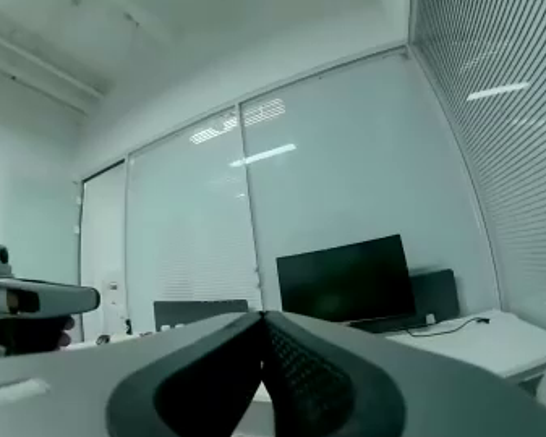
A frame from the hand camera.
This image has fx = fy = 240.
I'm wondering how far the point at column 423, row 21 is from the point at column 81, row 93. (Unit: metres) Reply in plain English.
That's roughly 3.89 metres.
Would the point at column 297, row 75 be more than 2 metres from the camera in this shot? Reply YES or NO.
NO.
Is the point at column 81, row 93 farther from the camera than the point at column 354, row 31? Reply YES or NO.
YES.
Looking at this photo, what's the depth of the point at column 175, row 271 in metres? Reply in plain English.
Roughly 1.85 metres.
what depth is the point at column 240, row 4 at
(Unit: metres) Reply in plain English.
I'd say 1.92 metres.
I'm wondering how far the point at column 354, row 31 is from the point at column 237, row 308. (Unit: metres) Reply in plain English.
Close to 2.14 metres.
